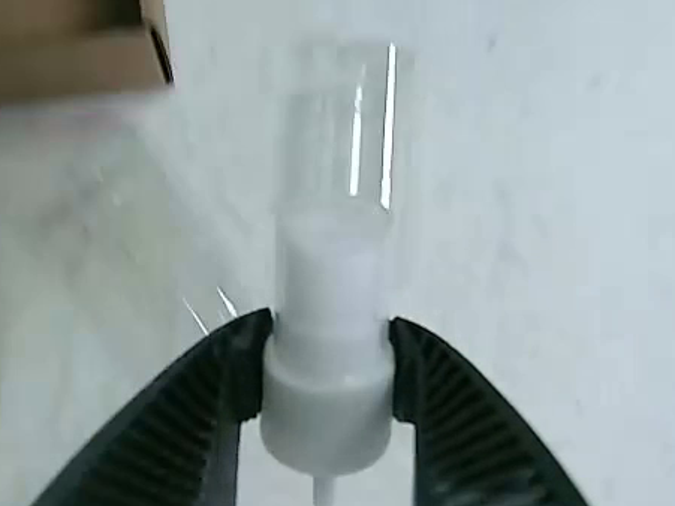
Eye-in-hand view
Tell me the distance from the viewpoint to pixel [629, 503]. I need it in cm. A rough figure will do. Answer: 29 centimeters
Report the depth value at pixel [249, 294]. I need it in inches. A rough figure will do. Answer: 11 inches
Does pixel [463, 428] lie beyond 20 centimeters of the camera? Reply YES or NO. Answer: NO
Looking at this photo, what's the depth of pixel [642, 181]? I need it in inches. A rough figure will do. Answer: 13 inches
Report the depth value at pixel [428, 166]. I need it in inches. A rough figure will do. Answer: 12 inches
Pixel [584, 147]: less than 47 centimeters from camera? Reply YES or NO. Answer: YES
